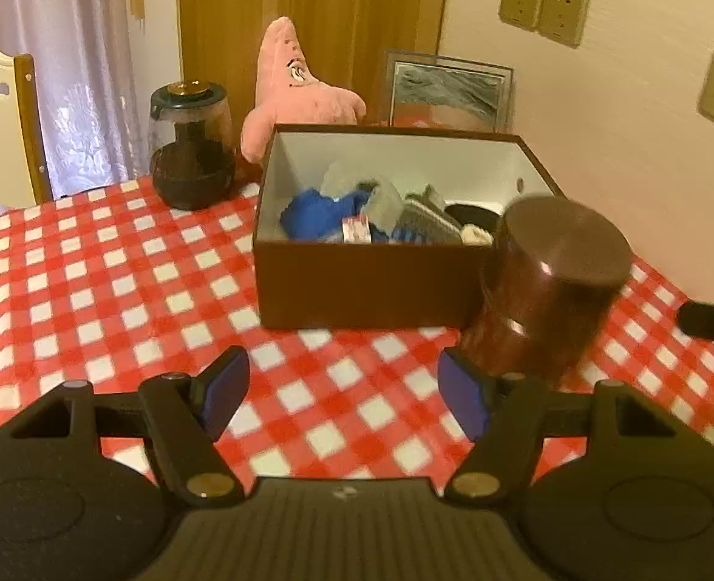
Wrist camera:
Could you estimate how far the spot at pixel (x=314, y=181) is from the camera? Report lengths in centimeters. 61 centimeters
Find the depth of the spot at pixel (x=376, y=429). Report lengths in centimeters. 39 centimeters
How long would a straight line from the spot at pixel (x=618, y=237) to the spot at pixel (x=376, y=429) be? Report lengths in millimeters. 258 millimeters
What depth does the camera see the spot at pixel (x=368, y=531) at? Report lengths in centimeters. 5 centimeters
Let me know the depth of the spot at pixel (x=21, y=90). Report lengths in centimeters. 67 centimeters
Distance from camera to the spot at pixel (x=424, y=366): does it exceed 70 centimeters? no
